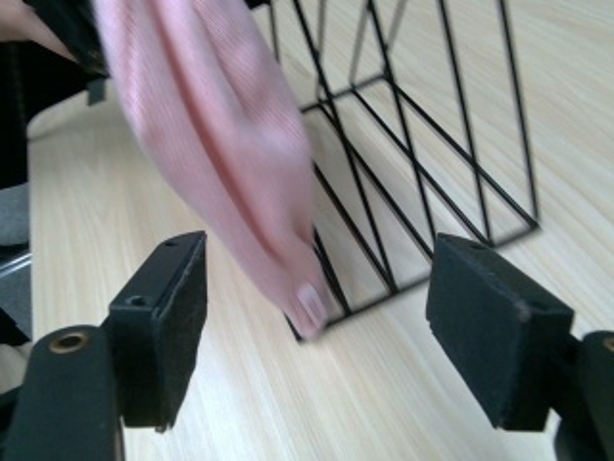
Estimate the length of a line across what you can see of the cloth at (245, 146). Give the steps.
Physical size ~ 6.0 cm
Edges: (172, 184), (301, 119)
Size in the image = sqrt((301 - 172)**2 + (184 - 119)**2) = 144 px
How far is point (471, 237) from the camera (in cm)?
25.7
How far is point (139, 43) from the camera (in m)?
0.14
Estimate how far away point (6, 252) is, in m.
1.33
